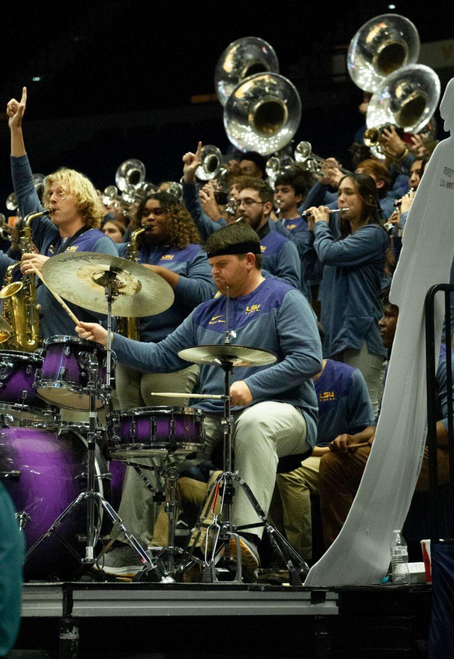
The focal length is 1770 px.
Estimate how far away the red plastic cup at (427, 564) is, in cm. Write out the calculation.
Opposite edges: (425, 539), (427, 583)
Physical size ≈ 14.9 cm
Size in the image = sqrt((427 - 425)^2 + (583 - 539)^2) = 44 px
Distance from the camera = focal length * physical size / size in the image = 1770 * 14.9 / 44 = 599.4 cm
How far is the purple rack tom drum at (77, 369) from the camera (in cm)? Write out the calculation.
Opposite edges: (35, 387), (110, 387)
Physical size ≈ 29.9 cm
Size in the image = 110 - 35 = 75 px
Distance from the camera = focal length * physical size / size in the image = 1770 * 29.9 / 75 = 705.6 cm
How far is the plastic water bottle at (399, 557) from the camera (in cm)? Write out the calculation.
Opposite edges: (397, 529), (401, 584)
Physical size ≈ 18.2 cm
Size in the image = sqrt((401 - 397)^2 + (584 - 529)^2) = 55 px
Distance from the camera = focal length * physical size / size in the image = 1770 * 18.2 / 55 = 585.7 cm
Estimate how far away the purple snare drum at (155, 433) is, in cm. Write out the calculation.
Opposite edges: (106, 435), (204, 428)
Physical size ≈ 38.0 cm
Size in the image = sqrt((204 - 106)^2 + (435 - 428)^2) = 98 px
Distance from the camera = focal length * physical size / size in the image = 1770 * 38.0 / 98 = 686.3 cm
